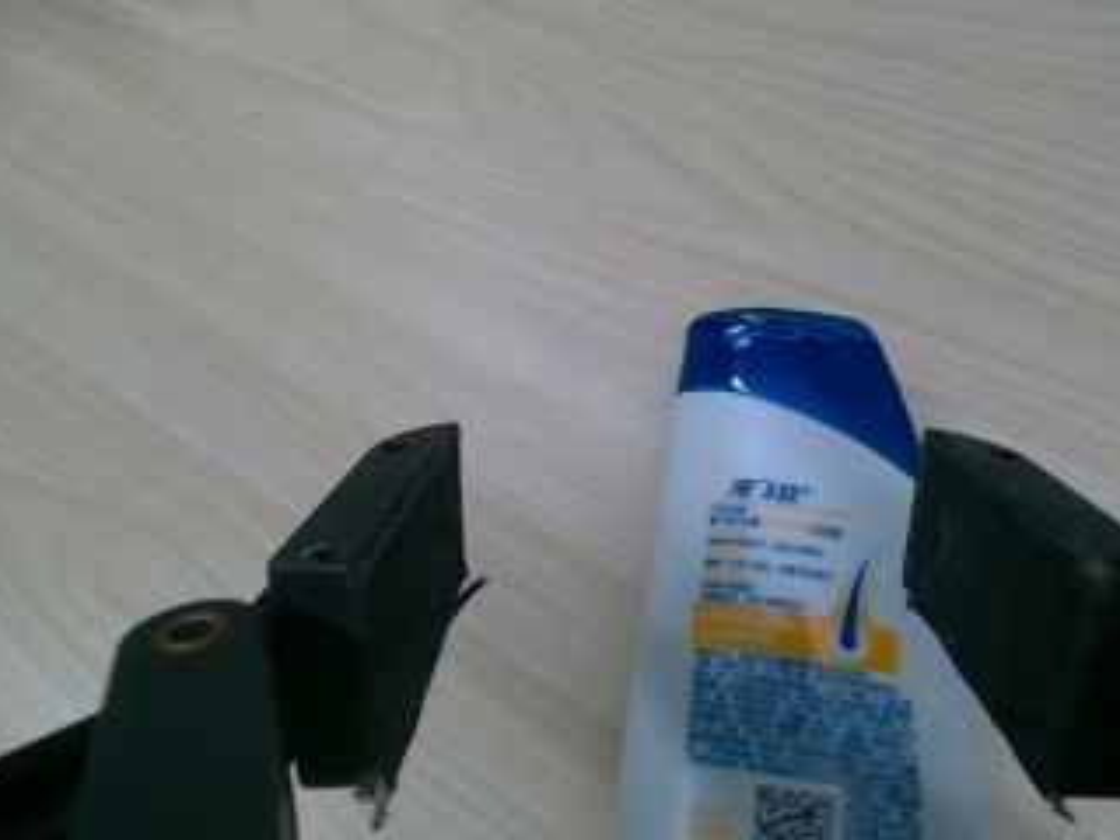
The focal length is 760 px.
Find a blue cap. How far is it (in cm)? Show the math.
Location: (799, 358)
Edge pixels: (690, 326), (903, 405)
Size in the image = sqrt((903 - 690)^2 + (405 - 326)^2) = 227 px
Actual size ≈ 4.6 cm
Depth = focal length * actual size / size in the image = 760 * 4.6 / 227 = 15.4 cm
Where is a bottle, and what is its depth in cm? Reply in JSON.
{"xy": [799, 736], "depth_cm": 12.0}
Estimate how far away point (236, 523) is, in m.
0.185
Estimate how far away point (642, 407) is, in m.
0.189
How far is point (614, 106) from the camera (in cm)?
23.9
